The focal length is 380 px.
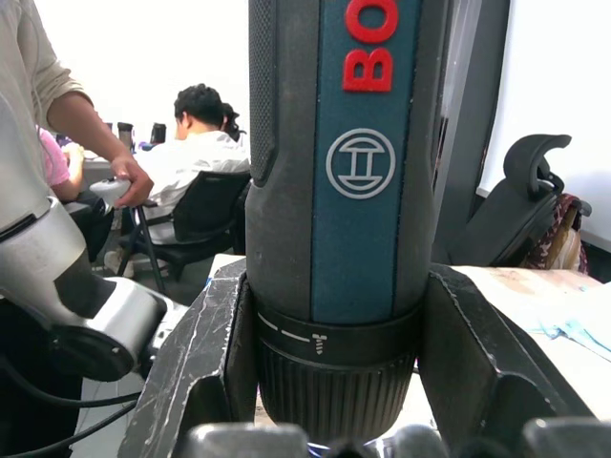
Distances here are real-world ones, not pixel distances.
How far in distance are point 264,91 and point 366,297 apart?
4.1cm

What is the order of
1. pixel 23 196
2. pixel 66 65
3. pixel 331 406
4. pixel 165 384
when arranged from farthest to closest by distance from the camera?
pixel 66 65
pixel 23 196
pixel 331 406
pixel 165 384

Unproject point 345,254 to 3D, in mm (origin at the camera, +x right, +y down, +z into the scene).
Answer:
(7, 4, 67)

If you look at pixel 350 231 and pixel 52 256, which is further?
pixel 52 256

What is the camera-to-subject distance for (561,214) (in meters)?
0.900

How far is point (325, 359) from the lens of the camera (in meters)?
0.074

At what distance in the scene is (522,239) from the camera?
830 millimetres

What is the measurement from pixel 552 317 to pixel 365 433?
66.5 cm

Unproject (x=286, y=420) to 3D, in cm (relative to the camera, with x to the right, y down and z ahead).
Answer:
(-0.4, 4.3, 8.4)

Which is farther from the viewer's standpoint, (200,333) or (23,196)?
(23,196)

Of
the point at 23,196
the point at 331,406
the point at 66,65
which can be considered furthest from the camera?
the point at 66,65

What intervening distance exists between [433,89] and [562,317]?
70.5 cm

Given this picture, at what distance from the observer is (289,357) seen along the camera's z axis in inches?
2.98

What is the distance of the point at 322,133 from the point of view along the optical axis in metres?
0.062

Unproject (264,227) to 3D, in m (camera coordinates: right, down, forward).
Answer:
(-0.007, 0.000, 0.070)

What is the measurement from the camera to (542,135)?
93.5 centimetres

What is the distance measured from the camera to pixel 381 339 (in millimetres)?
74

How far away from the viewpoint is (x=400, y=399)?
88 millimetres

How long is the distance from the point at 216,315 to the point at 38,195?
275 mm

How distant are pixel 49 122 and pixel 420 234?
83.4 cm

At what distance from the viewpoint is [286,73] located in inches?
2.40
